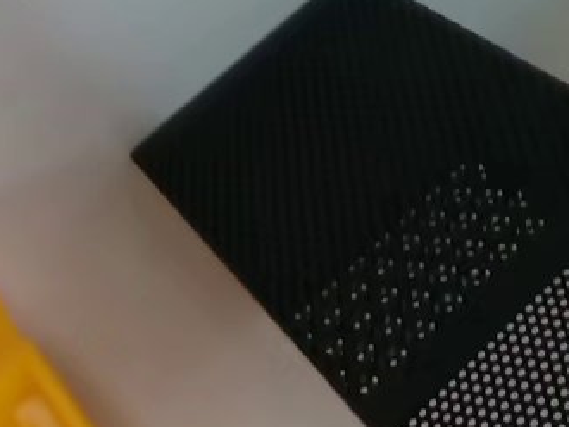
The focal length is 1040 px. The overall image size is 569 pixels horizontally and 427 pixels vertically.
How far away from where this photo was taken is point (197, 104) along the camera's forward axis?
24.6 centimetres

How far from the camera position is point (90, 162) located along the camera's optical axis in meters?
0.244

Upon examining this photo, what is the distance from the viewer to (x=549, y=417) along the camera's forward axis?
22.7 cm

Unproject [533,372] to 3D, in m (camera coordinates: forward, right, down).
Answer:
(0.234, 0.056, 0.036)

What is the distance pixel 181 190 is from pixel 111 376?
7.0 centimetres

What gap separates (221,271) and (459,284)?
11.2 centimetres

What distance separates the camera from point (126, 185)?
25.2 cm

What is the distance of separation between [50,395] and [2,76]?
75mm

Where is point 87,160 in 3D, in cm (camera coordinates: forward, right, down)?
(24.4, -4.5, -1.2)

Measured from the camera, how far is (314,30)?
0.788 ft

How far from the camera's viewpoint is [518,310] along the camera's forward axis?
0.167 meters

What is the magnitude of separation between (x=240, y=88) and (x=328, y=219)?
0.176 feet

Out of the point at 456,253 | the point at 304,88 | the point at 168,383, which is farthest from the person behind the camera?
the point at 168,383

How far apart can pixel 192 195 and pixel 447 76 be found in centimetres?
6.0

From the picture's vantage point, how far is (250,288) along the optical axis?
0.200m

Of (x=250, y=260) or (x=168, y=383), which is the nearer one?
(x=250, y=260)

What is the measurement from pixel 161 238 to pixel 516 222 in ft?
0.367

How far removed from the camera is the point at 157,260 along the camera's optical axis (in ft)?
0.873

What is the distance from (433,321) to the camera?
0.173 m

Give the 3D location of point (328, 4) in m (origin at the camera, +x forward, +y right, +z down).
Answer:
(0.244, 0.010, -0.049)

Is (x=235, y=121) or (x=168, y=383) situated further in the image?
(x=168, y=383)

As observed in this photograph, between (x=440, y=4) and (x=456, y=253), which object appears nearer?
(x=456, y=253)

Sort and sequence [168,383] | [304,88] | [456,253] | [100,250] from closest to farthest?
[456,253]
[304,88]
[100,250]
[168,383]
